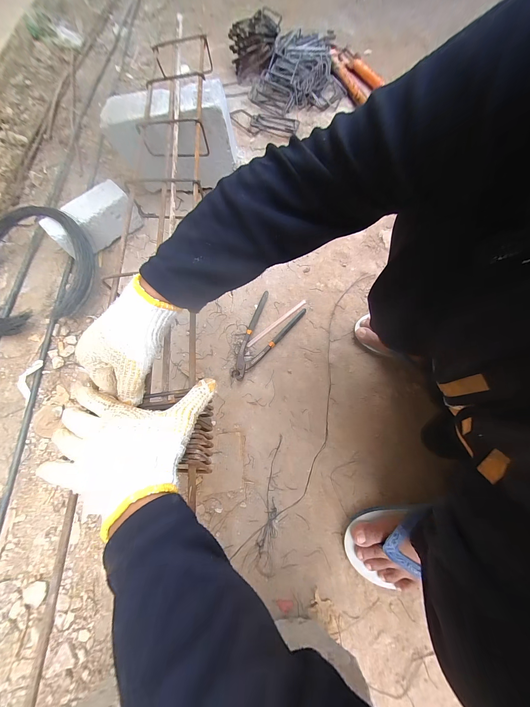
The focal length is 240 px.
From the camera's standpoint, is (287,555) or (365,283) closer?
(287,555)

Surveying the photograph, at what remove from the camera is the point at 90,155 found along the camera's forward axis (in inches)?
30.16

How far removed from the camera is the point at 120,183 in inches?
29.94

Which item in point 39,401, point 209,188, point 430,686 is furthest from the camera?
point 209,188

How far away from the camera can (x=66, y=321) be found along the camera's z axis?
0.562 metres

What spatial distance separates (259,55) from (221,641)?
4.427 feet

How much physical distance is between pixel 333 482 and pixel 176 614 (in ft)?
1.187

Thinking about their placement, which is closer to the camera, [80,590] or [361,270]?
[80,590]

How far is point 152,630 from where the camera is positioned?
0.423 feet

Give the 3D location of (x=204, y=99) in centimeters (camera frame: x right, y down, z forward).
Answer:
(-13.4, -55.9, 52.4)

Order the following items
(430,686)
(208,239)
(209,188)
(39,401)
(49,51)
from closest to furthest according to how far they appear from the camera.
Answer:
(208,239) < (430,686) < (39,401) < (209,188) < (49,51)

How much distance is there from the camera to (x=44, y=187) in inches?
28.59

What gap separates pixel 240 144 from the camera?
772 mm

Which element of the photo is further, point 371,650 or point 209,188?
point 209,188

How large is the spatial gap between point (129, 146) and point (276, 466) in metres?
0.802

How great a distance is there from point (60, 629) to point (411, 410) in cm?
69.2

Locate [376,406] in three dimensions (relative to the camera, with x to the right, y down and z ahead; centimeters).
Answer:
(22.7, 10.7, 48.3)

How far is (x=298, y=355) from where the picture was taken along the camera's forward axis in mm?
523

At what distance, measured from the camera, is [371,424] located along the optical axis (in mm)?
472

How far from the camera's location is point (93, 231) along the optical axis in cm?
57.8

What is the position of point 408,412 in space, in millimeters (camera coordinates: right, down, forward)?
(287, 118, 474)

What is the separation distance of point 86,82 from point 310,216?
1.359m

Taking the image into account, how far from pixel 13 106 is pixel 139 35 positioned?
0.700 m
